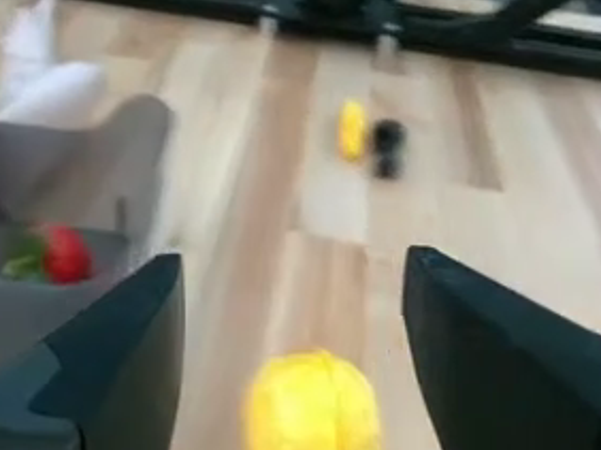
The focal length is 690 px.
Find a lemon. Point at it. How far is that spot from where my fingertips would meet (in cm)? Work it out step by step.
Where the fingertips would meet: at (290, 281), depth ≈ 11.0 cm
Lemon: at (310, 419), depth ≈ 23.1 cm
Ahead = object depth - fingertip depth = 23.1 - 11.0 = 12.1 cm
Right of the fingertips ≈ 1.8 cm
Down from the fingertips ≈ 6.8 cm
Distance = sqrt(ahead^2 + right^2 + down^2) = sqrt(12.1^2 + 1.8^2 + 6.8^2) = 14.0 cm
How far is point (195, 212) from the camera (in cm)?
39.1
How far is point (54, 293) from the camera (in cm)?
21.5
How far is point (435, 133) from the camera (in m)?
0.495
